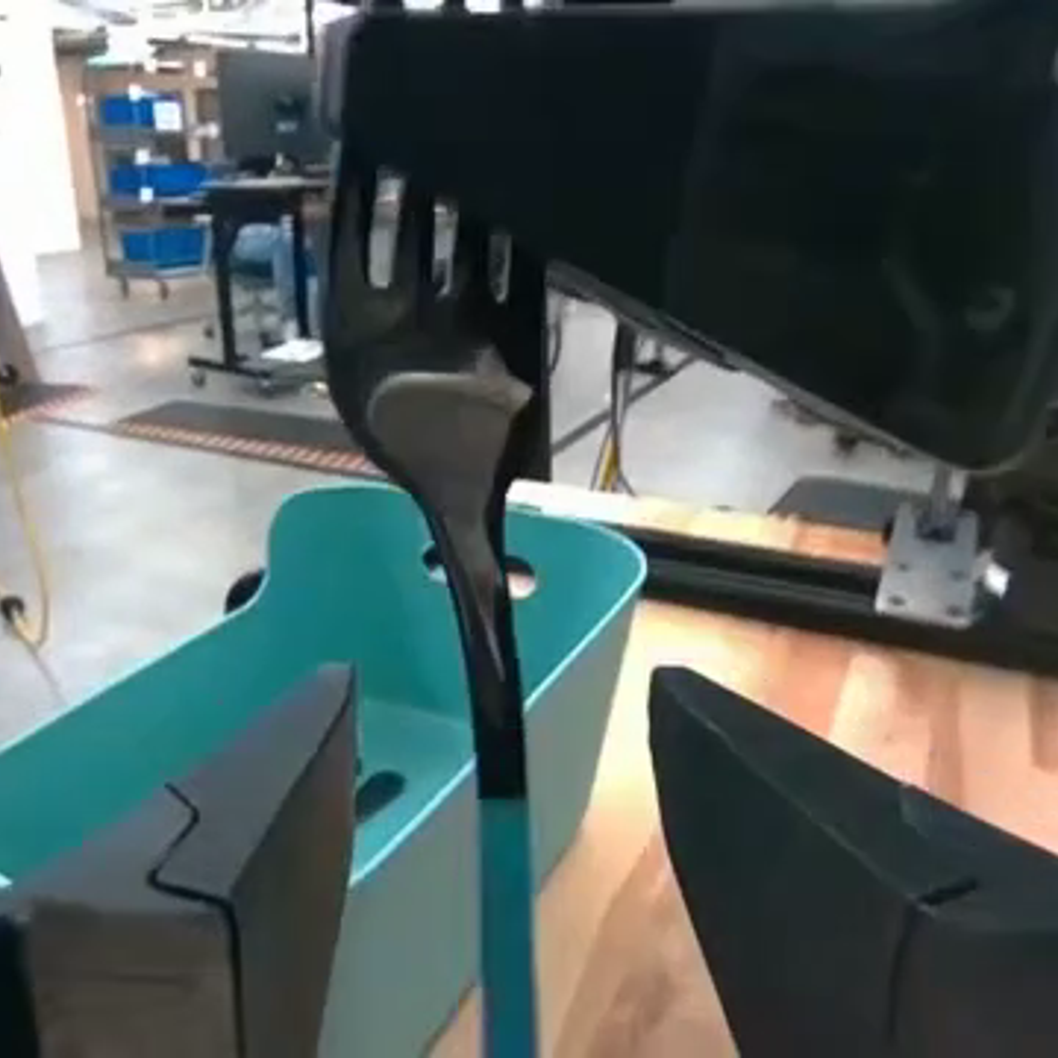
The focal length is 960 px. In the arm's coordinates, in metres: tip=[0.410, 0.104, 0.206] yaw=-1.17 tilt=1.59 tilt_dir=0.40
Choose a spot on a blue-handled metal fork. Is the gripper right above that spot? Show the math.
Blue-handled metal fork: pixel (454, 504)
Where the gripper would land: (507, 704)
Gap right in the image: about -0.006 m
Gap up in the image: about 0.013 m
Image right, in the arm's axes = (cos(yaw), sin(yaw)) = (cos(-1.17), sin(-1.17)) = (0.390, -0.921)
Image up, in the arm's axes = (-sin(yaw), cos(yaw)) = (0.921, 0.390)
Move = gap right * image right + gap up * image up = -0.006 * (0.390, -0.921) + 0.013 * (0.921, 0.390) = (0.010, 0.011) m
Goal = tip + move = (0.410, 0.104) + (0.010, 0.011) = (0.420, 0.115) m
Length of the move = sqrt(0.010^2 + 0.011^2) = 0.015 m
Lined up (within 0.02 m)? 0.015 < 0.02, so yes
